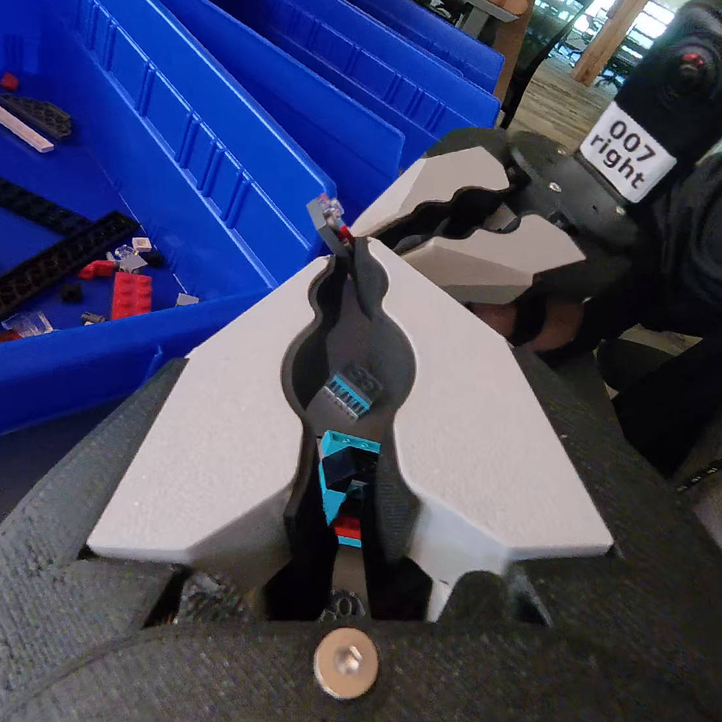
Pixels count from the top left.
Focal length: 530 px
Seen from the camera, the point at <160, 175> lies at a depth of 26.0 centimetres.
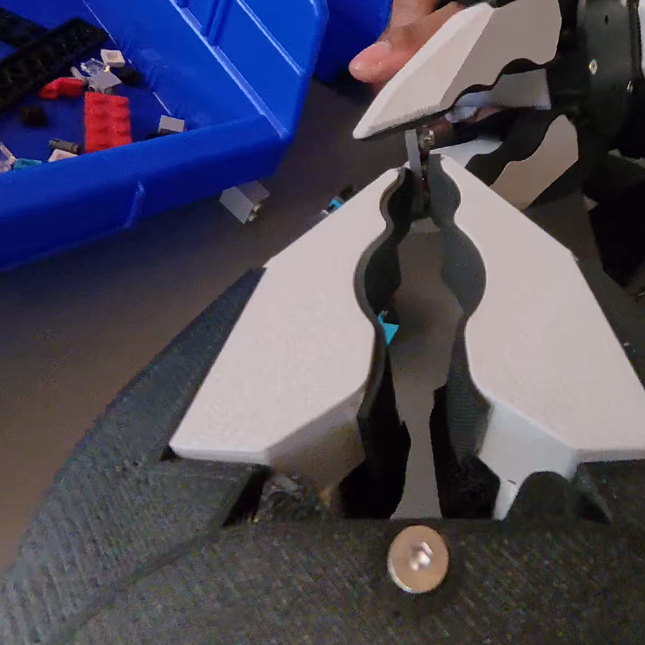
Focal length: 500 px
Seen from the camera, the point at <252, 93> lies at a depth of 20.0 centimetres.
